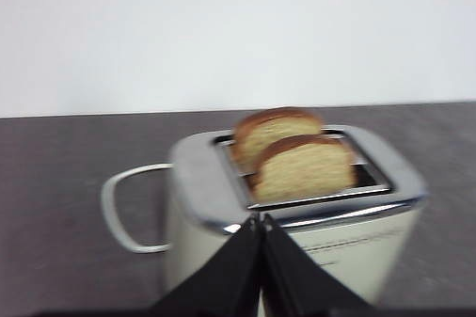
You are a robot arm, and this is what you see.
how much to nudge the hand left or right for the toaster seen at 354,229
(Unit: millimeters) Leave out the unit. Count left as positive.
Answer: -86
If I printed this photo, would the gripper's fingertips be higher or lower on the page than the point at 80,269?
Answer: Higher
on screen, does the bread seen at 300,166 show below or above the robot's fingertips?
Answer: Above
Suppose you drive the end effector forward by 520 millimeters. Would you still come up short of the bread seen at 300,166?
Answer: No
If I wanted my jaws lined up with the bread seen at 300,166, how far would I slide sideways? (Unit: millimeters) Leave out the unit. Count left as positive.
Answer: -37
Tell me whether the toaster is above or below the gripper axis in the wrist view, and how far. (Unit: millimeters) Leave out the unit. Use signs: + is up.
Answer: -140
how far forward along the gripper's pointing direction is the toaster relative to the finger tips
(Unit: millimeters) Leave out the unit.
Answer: 223
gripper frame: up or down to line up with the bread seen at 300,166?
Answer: down
